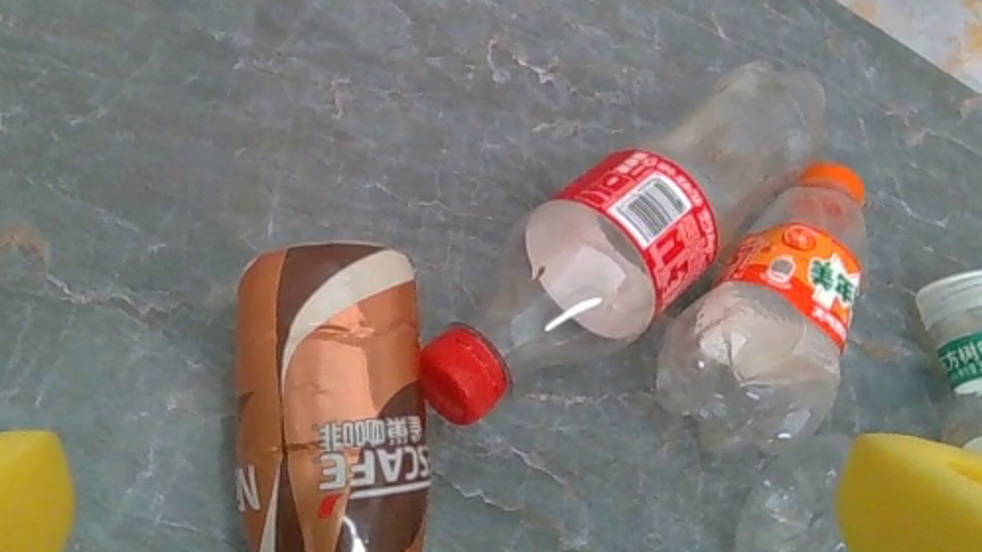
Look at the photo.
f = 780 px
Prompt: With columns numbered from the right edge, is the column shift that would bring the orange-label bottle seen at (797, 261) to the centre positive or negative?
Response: positive

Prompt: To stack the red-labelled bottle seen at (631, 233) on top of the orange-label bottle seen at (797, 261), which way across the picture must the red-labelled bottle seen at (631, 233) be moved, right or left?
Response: right

